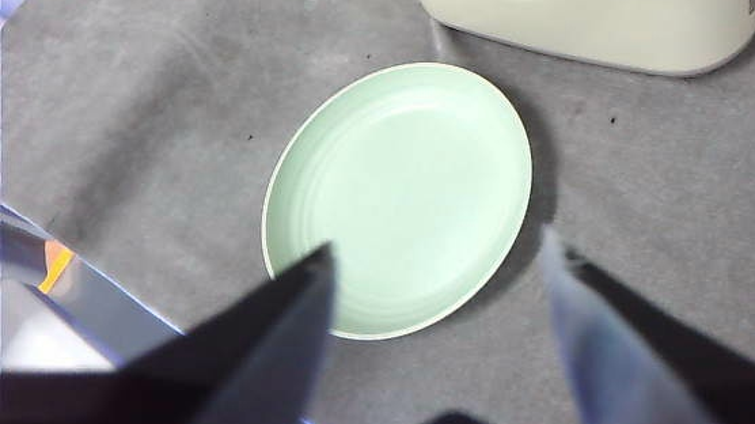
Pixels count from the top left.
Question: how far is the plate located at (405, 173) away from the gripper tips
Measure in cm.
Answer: 30.2 cm.

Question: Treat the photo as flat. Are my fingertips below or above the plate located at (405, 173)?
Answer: Below.

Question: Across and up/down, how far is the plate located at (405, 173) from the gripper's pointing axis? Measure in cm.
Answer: Left by 2.8 cm / down by 10.8 cm.

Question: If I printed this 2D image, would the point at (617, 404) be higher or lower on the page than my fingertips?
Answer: Lower.

